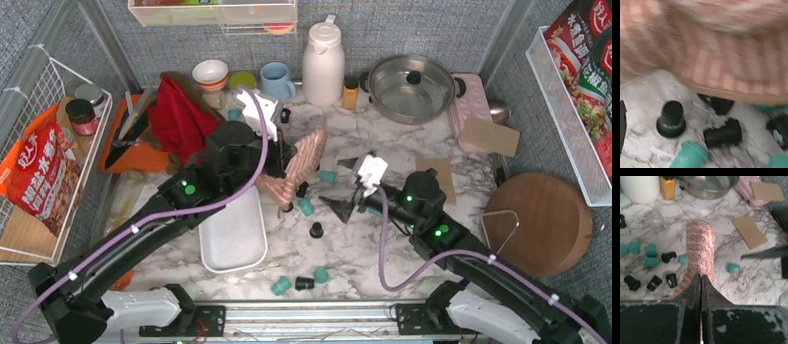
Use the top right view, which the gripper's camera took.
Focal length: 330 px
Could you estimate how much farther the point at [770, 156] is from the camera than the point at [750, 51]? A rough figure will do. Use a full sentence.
The point at [770, 156] is farther from the camera than the point at [750, 51] by 0.22 m.
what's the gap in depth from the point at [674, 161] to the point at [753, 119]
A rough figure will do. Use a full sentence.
Along the viewing axis, the point at [753, 119] lies beyond the point at [674, 161] by 0.08 m.
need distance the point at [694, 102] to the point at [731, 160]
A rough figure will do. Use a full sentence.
The actual distance between the point at [694, 102] and the point at [731, 160] is close to 0.09 m.
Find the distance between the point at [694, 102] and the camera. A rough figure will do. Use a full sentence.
The range from the camera to the point at [694, 102] is 0.45 m.
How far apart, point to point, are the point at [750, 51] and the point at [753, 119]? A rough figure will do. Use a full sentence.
Measured in 3D, the distance from the point at [750, 51] to the point at [753, 119] is 0.28 m.
